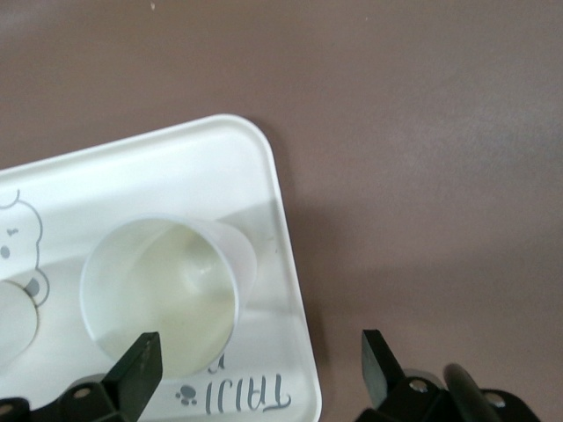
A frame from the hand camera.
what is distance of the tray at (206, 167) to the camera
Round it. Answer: Depth: 9 in.
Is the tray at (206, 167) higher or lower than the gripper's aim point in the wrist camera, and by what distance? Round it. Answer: 3 in up relative to the gripper axis.
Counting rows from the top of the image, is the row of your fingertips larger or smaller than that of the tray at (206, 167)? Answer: The row number is larger for the fingertips.
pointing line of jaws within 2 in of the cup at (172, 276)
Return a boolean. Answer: False
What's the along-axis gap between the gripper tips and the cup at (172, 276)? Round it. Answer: The cup at (172, 276): 3 in.
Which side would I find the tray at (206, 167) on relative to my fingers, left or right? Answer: From what I can see, left.
